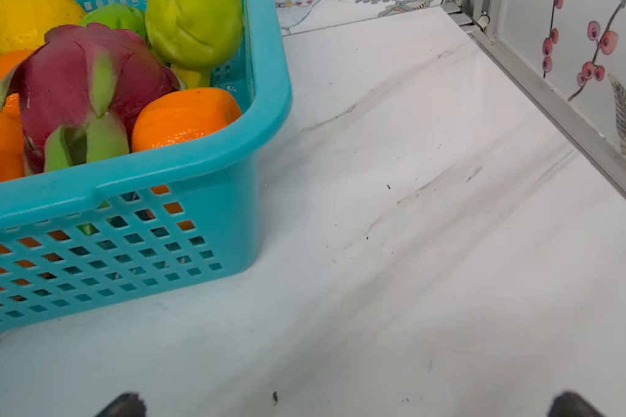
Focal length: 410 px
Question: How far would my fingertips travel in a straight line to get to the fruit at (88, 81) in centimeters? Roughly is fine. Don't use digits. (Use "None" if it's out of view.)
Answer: Twenty centimetres.

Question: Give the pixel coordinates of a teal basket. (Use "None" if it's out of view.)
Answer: (23, 266)

